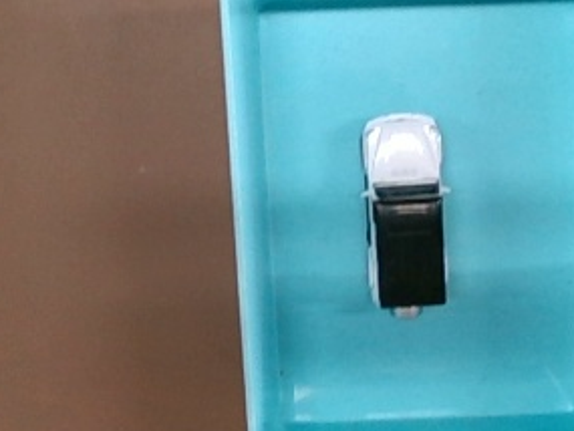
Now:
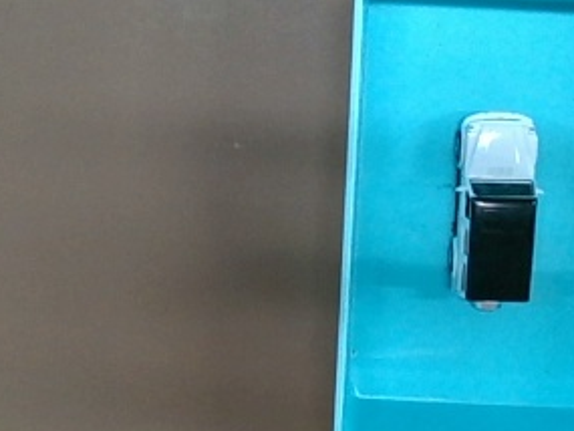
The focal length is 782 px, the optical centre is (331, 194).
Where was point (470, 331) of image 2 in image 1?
[396, 342]
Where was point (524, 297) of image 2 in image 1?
[440, 299]
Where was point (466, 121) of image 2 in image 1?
[368, 126]
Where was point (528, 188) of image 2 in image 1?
[433, 187]
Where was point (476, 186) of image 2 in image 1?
[380, 190]
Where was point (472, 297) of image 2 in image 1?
[387, 304]
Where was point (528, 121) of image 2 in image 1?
[429, 120]
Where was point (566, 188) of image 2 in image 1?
[479, 185]
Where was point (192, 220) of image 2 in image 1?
[103, 249]
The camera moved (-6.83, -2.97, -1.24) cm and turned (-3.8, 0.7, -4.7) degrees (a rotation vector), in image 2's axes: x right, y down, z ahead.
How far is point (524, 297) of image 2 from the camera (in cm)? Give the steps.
Same point in image 1: (440, 299)
Lens distortion: small
Corrected for the turn = (440, 299) rotated by (3.8, -0.7, 4.7) degrees = (423, 255)
Shift in x = 423 - 524 = -101 px
Pixels from centre = 423 - 331 = 92 px
Depth = (focal length × move right - pixels from centre × move ahead) / shift = (782 × (-6.83) - 92 × (-1.24)) / (-101) = (-5341.06 - (-114.08)) / (-101) = -5226.98 / (-101) = 51.8 cm
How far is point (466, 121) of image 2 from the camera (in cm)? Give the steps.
Same point in image 1: (368, 126)
Lens distortion: small
Corrected for the turn = (368, 126) rotated by (3.8, -0.7, 4.7) degrees = (366, 76)
Shift in x = 366 - 466 = -100 px
Pixels from centre = 366 - 331 = 35 px
Depth = (focal length × move right - pixels from centre × move ahead) / shift = (782 × (-6.83) - 35 × (-1.24)) / (-100) = (-5341.06 - (-43.4)) / (-100) = -5297.66 / (-100) = 53.0 cm
